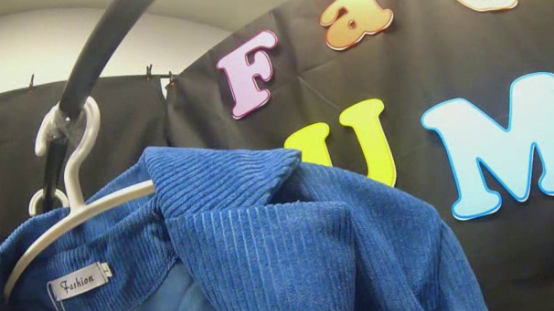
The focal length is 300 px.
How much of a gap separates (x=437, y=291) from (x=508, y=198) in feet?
1.953

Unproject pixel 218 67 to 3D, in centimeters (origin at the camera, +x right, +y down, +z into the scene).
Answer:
(-27.2, -45.8, 124.5)

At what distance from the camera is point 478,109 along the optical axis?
2.056 ft

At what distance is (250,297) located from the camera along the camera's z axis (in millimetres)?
105

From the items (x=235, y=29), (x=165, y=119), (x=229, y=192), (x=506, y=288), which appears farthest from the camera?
(x=235, y=29)

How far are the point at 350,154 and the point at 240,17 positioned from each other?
2.728 m

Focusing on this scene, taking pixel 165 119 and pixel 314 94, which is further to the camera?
pixel 165 119

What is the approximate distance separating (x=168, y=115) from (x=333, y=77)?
81.0cm

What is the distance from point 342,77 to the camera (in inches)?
36.36

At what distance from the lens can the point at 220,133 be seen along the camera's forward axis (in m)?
1.161

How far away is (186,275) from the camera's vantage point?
0.524 feet

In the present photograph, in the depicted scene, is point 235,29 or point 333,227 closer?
point 333,227

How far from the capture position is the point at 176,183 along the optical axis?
14.4 centimetres

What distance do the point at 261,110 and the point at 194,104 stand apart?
372mm

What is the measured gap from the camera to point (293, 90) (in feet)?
3.370

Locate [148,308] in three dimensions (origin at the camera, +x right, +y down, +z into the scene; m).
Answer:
(-0.086, 0.100, 0.147)

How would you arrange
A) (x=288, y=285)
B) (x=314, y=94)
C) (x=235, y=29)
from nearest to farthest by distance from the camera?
(x=288, y=285) < (x=314, y=94) < (x=235, y=29)

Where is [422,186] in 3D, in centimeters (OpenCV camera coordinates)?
(38.4, 8.1, 70.5)

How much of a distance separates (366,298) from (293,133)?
2.924 ft

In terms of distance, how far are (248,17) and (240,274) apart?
3337 mm

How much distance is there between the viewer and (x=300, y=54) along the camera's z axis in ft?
3.363

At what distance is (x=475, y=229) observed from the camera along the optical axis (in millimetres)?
564

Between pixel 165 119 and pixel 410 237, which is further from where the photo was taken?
pixel 165 119
